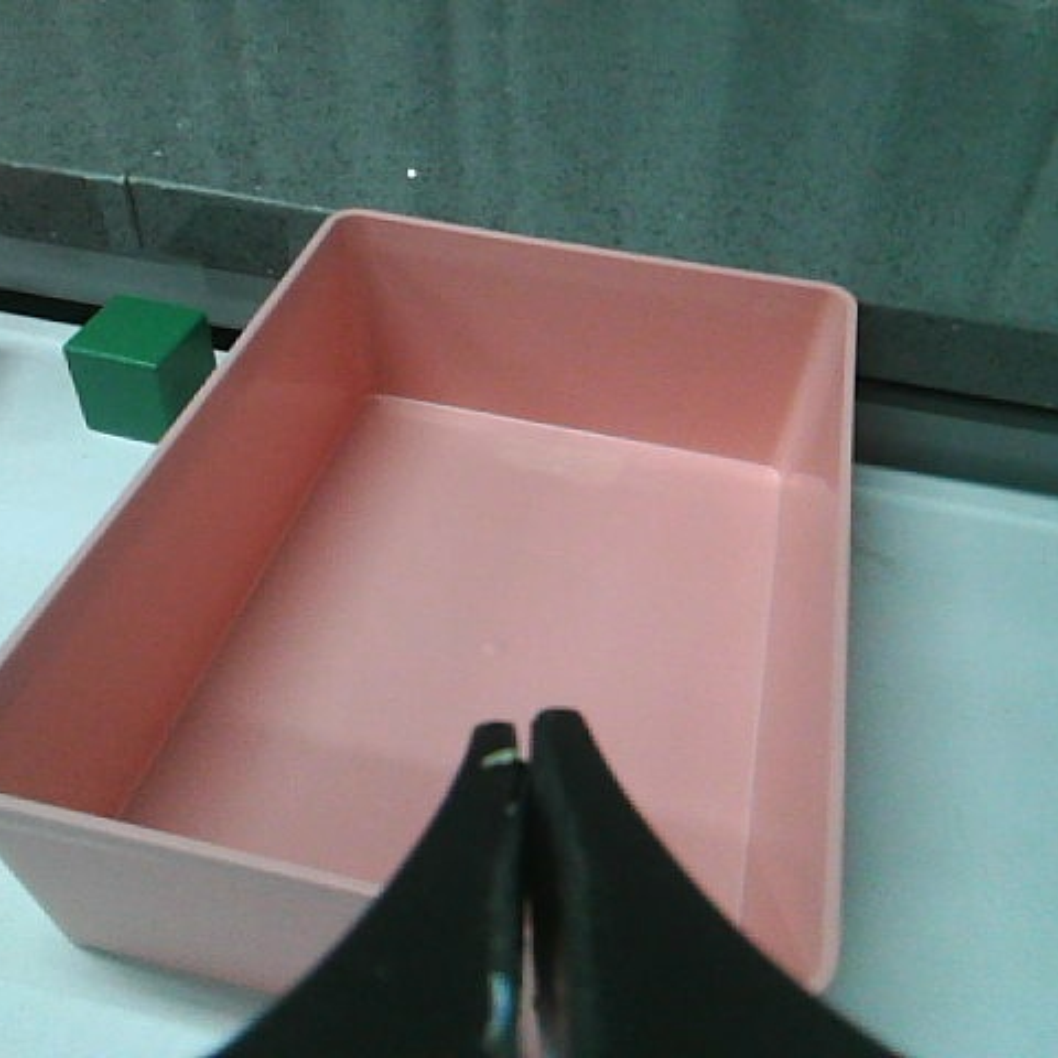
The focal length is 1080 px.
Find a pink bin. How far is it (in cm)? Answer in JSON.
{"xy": [492, 474], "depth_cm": 52.7}
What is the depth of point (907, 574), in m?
0.500
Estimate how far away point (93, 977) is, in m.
0.348
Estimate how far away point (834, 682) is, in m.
0.327
